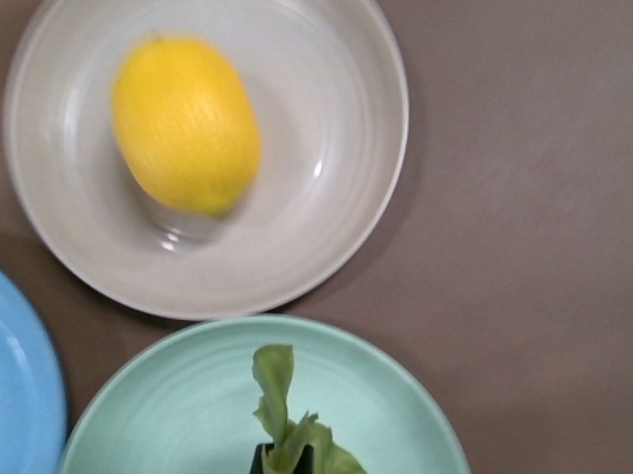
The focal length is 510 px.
To get the yellow lemon to the horizontal middle of the wrist-camera image, which way does it need to be moved sideways?
Answer: right
Should the lettuce go down or up in the frame in order to reach the cream plate at (304, 34)?
Answer: up
In the picture, is the lettuce further left or further right than the yellow lemon?
Answer: right
The gripper's maximum opening is 20 mm. Is the yellow lemon narrow enough to go between the fingers?
Answer: no
When the yellow lemon is moved to the cream plate at (304, 34), does it go right or left in the photo?
Answer: right
